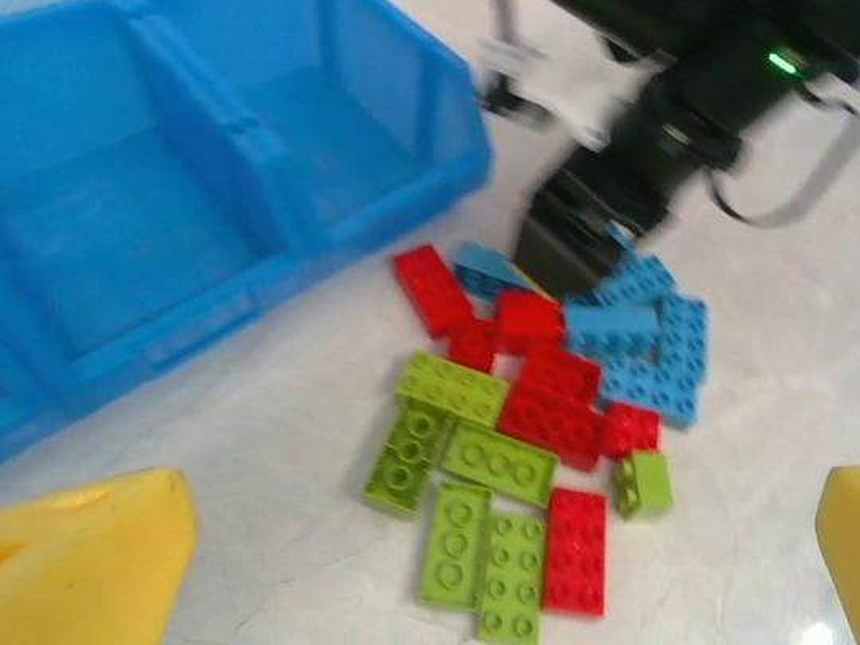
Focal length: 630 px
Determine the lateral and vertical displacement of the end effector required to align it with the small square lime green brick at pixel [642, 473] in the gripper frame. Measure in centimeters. You'd move 8.1 centimeters to the right and 19.1 centimeters down.
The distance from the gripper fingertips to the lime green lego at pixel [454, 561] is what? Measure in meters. Distance is 0.271 meters.
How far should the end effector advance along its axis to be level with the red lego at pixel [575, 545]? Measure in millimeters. 170 millimeters ahead.
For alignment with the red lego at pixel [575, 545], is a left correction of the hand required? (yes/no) No
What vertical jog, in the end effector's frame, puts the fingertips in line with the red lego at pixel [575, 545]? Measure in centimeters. The gripper's vertical error to the red lego at pixel [575, 545], expressed in its own frame, is 21.4 centimeters down.
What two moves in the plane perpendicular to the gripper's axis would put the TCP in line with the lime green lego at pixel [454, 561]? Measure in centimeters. Aligning the claw with the lime green lego at pixel [454, 561] in the gripper's own frame takes 2.5 centimeters to the left and 21.6 centimeters down.
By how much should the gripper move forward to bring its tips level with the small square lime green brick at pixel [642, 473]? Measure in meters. Around 0.200 meters forward.
